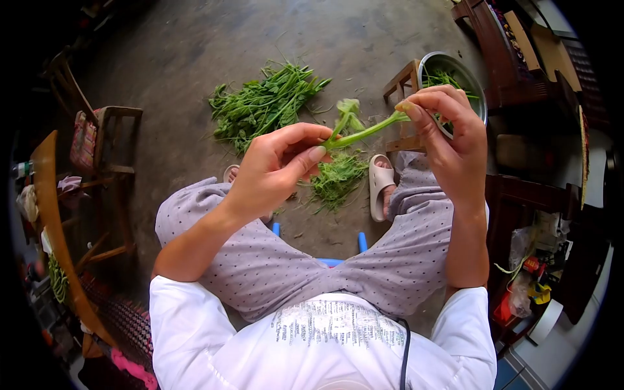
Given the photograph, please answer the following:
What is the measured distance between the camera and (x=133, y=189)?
696 millimetres

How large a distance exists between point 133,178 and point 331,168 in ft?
3.17

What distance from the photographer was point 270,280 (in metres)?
0.39

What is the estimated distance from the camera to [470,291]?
22.3cm

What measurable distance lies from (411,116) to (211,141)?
744mm

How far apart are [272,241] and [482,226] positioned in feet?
1.32

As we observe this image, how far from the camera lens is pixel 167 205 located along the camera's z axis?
290 millimetres

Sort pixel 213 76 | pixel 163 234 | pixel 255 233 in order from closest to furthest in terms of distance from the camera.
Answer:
pixel 163 234
pixel 255 233
pixel 213 76

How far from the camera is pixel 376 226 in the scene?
2.680 ft

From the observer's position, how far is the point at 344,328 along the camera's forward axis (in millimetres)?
248

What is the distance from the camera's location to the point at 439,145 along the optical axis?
0.14 meters

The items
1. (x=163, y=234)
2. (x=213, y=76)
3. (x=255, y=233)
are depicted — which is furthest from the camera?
(x=213, y=76)

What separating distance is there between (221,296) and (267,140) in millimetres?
336

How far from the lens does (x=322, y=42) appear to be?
65.5 cm

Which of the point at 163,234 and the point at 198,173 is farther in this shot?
the point at 198,173

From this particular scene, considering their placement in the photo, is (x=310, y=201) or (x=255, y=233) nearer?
(x=255, y=233)

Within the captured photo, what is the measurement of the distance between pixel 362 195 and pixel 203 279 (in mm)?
634

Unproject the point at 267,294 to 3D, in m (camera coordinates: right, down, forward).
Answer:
(-0.099, 0.210, 0.380)

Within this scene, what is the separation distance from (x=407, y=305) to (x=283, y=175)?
1.263 ft

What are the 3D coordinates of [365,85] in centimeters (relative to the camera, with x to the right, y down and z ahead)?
(20.1, -44.1, 69.5)

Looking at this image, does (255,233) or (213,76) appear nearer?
(255,233)

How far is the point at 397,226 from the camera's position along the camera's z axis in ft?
1.41

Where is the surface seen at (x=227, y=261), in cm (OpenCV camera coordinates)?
(-16.3, 12.4, 33.5)
